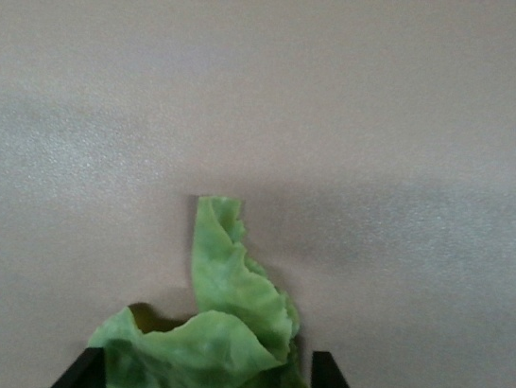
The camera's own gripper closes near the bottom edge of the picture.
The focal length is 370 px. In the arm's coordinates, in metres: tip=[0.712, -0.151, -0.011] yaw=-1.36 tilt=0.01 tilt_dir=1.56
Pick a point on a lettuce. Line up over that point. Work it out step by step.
Lettuce: pixel (211, 385)
Spot straight below the gripper: (208, 369)
Error right in the image ≈ 0.003 m
Error up in the image ≈ 0.005 m, ignoring height (the point only appears below the landing spot because of the viewpoint)
Image right, in the arm's axes = (cos(yaw), sin(yaw)) = (cos(-1.36), sin(-1.36)) = (0.209, -0.978)
Image up, in the arm's axes = (-sin(yaw), cos(yaw)) = (0.978, 0.209)
Move = error right × image right + error up × image up = 0.003 × (0.209, -0.978) + 0.005 × (0.978, 0.209) = (0.006, -0.002) m
New position = tip + move = (0.712, -0.151) + (0.006, -0.002) = (0.718, -0.153) m
Length of the move = √(0.006² + (-0.002)²) = 0.006 m
Lined up already (within 0.02 m)? 0.006 < 0.02, so yes
